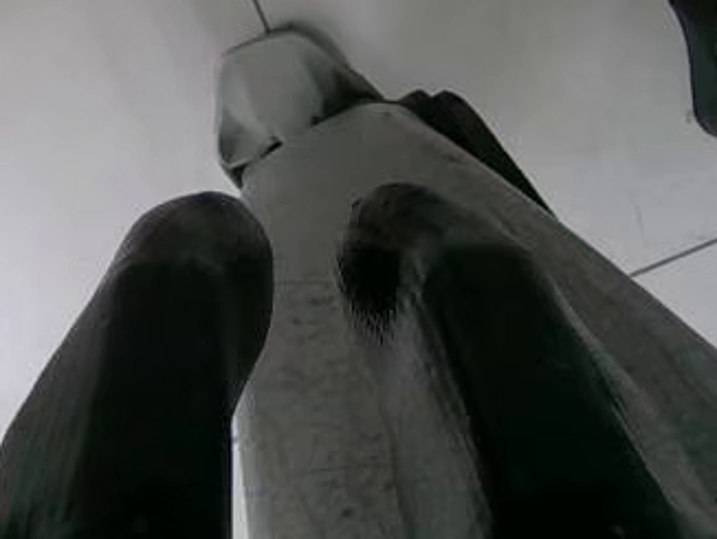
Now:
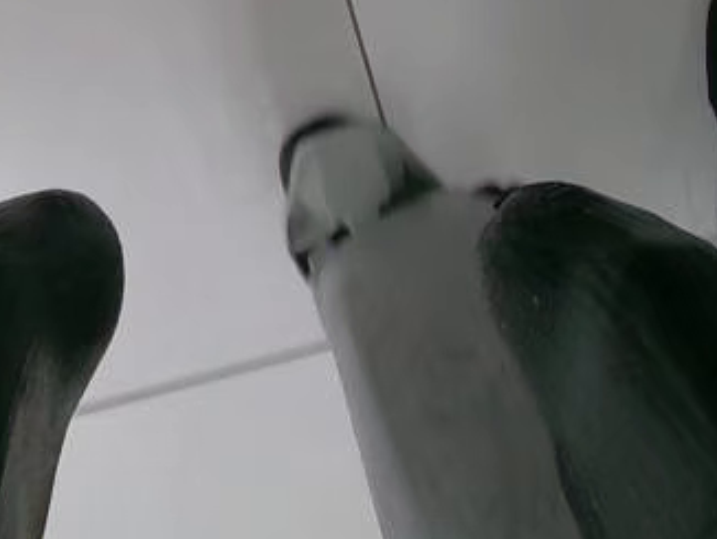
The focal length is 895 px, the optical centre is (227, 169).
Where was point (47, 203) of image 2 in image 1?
on the gripper
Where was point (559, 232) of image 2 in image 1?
on the gripper
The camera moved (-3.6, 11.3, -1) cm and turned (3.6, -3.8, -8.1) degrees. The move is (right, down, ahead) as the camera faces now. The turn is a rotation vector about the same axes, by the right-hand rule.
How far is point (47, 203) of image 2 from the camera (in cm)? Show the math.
Match in image 1: it moves with the camera, so can't triangulate
Depth ≈ 9.5 cm
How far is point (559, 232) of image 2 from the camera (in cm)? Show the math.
Match in image 1: it moves with the camera, so can't triangulate
Depth ≈ 8.5 cm
